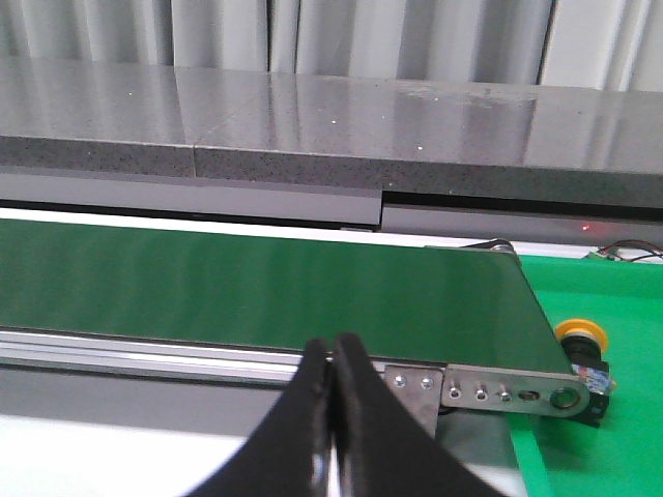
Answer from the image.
- Which is the closer of the two, the spot at column 106, row 171 or the spot at column 466, row 295?
- The spot at column 466, row 295.
- Is it the spot at column 120, row 207 or the spot at column 655, row 32 that's closer to the camera?
- The spot at column 120, row 207.
- From the camera, how far is the spot at column 159, row 462? A rough figure will do. Don't use digits.
- Thirty-one centimetres.
- How far away from the viewer does the spot at column 572, row 26 sit? A rough figure will do. Don't use digits.
- One hundred eight centimetres.
- Please report the distance between the lens and the spot at column 218, row 67. A rough figure will do. Don't use digits.
- One hundred seventeen centimetres.
- For the log: distance between the spot at column 106, row 171 and the spot at column 655, row 32? A rough figure will do. Don't use digits.
- One hundred ten centimetres.
